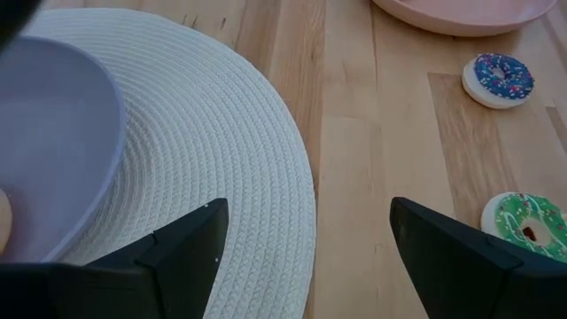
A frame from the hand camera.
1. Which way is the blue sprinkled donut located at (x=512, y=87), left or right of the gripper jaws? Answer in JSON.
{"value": "right"}
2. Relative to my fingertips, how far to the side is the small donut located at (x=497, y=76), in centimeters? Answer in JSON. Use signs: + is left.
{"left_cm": -14.9}
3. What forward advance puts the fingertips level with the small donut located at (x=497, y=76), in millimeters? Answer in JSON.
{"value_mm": 128}
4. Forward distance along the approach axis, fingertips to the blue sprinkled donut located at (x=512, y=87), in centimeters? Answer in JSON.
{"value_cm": 11.9}
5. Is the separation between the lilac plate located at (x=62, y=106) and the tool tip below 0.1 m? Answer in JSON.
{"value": false}
